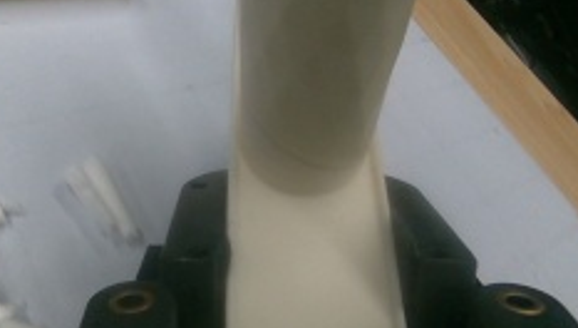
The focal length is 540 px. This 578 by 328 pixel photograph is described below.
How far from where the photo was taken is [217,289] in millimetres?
78

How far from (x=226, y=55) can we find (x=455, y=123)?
4.50 inches

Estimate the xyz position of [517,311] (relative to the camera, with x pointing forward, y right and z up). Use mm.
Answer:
(71, 30, -19)

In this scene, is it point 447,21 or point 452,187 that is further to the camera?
point 447,21

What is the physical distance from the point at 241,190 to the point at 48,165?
3.90 inches

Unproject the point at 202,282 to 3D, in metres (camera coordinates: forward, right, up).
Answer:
(0.077, -0.013, -0.017)

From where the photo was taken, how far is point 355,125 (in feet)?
0.30

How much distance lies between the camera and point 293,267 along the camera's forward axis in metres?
0.09

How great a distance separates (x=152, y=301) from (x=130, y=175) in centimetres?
11.2

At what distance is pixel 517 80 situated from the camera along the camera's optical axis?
0.35 meters

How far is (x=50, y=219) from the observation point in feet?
0.51

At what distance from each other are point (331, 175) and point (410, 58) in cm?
20.2

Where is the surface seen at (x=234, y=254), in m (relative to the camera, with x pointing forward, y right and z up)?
(0.087, -0.009, -0.015)

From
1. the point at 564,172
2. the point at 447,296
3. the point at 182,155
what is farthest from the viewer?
the point at 564,172

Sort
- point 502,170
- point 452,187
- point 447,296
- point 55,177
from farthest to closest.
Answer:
point 502,170
point 452,187
point 55,177
point 447,296

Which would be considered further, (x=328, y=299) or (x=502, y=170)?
(x=502, y=170)

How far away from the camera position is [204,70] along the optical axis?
219 mm

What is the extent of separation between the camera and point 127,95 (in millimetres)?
196

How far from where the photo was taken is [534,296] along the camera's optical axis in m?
0.07

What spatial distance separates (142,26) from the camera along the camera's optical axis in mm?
220

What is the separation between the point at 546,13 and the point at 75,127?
5.915ft

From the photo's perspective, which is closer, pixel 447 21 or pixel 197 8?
pixel 197 8

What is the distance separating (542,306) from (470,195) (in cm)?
17.3
